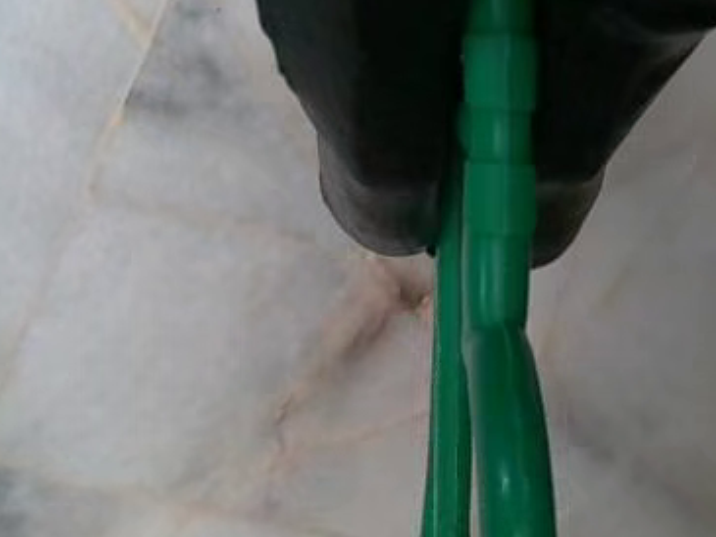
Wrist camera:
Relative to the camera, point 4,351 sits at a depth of 625 mm.
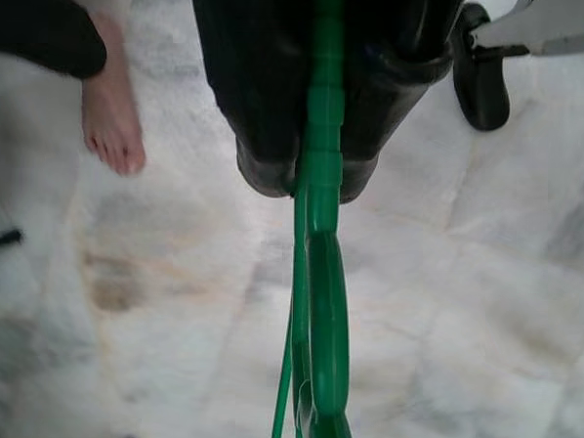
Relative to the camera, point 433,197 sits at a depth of 606 mm.
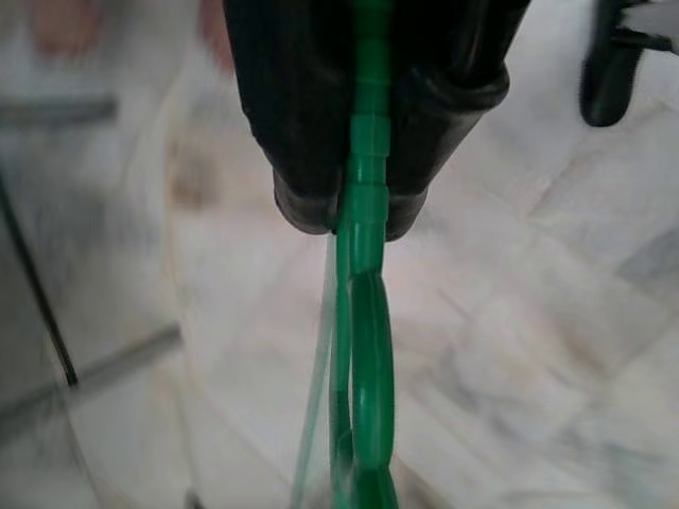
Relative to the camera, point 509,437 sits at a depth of 763 mm.
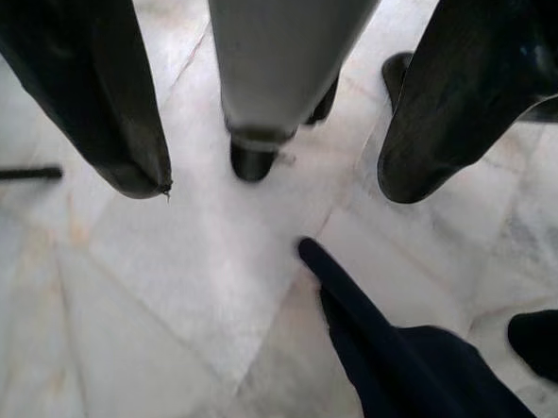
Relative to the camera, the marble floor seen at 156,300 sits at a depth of 573 mm.
